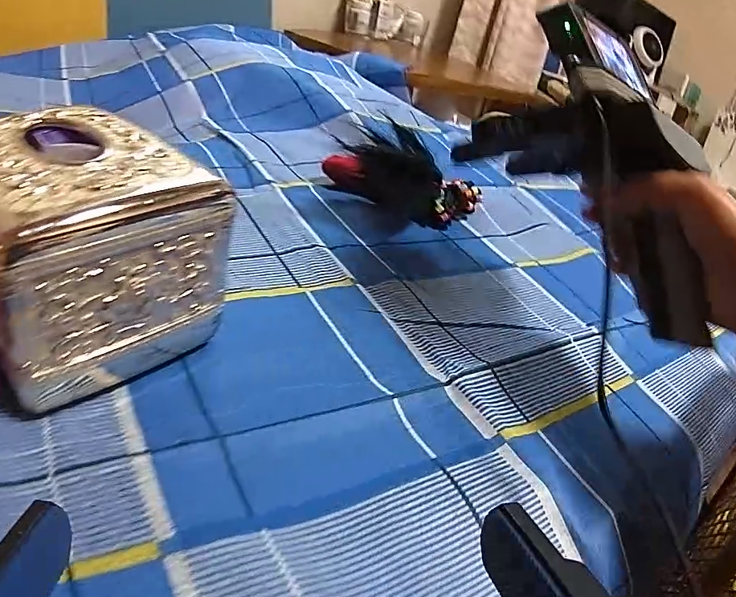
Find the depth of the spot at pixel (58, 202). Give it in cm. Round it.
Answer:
16
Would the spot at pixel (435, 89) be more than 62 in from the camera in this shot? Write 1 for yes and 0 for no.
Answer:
0
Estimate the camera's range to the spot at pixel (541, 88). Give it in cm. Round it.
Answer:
172
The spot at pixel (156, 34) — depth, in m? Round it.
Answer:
0.78
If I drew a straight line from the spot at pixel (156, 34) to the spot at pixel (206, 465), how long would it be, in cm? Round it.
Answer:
88
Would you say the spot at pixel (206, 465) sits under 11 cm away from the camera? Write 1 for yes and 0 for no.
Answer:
0
